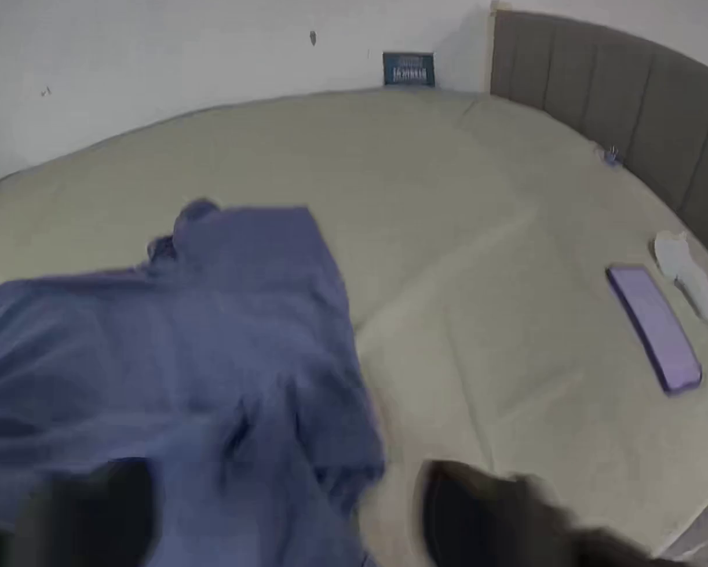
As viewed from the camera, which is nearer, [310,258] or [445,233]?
[310,258]

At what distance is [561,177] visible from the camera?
46.3 centimetres

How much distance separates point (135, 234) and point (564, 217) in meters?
0.57

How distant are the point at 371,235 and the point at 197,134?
591mm

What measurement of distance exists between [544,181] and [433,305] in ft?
1.10

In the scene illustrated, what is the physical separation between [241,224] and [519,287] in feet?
0.98

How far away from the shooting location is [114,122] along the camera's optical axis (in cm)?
86.5

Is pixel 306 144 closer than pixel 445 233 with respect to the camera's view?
No

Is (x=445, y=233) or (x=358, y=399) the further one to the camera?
(x=445, y=233)

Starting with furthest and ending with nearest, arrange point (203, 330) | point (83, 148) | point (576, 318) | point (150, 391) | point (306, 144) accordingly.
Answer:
1. point (83, 148)
2. point (306, 144)
3. point (576, 318)
4. point (203, 330)
5. point (150, 391)

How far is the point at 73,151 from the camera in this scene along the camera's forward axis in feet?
2.87

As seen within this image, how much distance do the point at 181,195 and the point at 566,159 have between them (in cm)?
65.9

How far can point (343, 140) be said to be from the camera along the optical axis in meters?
0.57

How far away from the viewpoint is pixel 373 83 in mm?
994

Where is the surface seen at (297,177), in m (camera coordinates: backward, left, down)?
(-0.455, 0.077, -0.153)

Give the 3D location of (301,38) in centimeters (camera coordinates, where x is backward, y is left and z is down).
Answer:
(-85.8, 12.6, -77.9)

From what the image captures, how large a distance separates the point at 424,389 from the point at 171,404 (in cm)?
18.7

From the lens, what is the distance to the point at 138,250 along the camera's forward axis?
0.34m

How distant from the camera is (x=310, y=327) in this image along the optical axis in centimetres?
25.7

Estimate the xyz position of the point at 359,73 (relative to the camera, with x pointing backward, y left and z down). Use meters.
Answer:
(-0.965, -0.046, -0.696)

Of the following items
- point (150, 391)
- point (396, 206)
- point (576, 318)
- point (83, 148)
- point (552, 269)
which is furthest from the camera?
point (83, 148)

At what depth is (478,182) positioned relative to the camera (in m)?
0.45

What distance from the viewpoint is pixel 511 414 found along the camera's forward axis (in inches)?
8.61
